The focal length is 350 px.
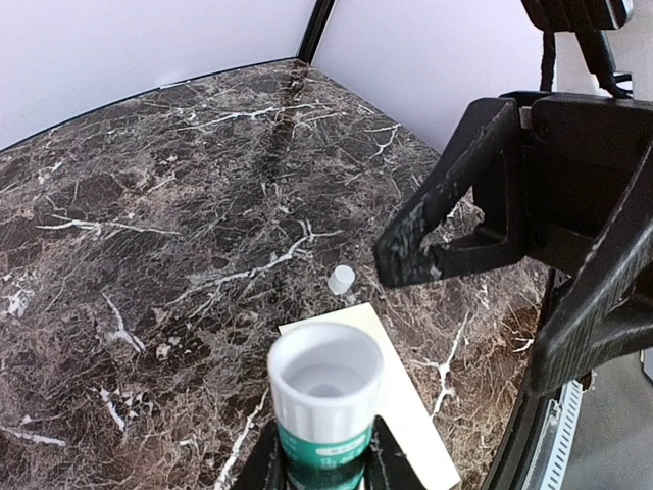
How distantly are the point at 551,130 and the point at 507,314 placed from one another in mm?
415

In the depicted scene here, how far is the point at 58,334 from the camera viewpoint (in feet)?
0.815

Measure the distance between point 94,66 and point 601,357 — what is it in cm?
61.3

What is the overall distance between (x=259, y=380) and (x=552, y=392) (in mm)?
394

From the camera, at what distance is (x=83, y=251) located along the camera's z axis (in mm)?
304

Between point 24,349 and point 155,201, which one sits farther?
point 155,201

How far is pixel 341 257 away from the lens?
41.0 cm

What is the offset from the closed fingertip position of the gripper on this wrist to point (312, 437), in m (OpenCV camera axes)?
(-0.004, -0.016, -0.029)

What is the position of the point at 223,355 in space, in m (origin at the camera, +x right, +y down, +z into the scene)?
(-0.084, 0.098, 0.296)

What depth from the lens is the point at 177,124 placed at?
46.6 centimetres

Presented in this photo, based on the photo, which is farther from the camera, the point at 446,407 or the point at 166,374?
the point at 446,407

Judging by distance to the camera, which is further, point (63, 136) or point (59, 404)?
point (63, 136)

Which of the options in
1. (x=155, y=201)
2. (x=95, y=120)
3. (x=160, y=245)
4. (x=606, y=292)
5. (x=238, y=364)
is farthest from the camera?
(x=95, y=120)

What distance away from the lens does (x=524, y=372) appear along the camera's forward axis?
1.278 feet

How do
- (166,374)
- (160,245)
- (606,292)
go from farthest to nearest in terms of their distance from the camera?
(160,245)
(166,374)
(606,292)

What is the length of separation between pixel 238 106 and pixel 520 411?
60.9 centimetres

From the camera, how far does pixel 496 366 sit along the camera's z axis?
0.382 meters

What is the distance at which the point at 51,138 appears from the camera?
374 millimetres

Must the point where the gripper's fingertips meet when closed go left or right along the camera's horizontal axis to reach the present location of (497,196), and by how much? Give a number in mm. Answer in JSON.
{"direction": "right", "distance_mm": 67}

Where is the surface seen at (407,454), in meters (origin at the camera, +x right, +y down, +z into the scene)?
(0.085, 0.197, 0.285)

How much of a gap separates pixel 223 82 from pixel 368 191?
33.7cm

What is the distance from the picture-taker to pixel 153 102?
484 millimetres

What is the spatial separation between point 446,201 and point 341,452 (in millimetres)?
77

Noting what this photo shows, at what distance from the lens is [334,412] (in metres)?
0.060

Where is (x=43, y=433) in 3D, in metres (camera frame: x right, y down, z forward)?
(-0.223, 0.152, 0.195)

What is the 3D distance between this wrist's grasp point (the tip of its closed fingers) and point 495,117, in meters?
0.117

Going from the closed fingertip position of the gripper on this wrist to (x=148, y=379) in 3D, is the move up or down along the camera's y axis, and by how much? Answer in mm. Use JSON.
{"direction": "down", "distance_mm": 58}
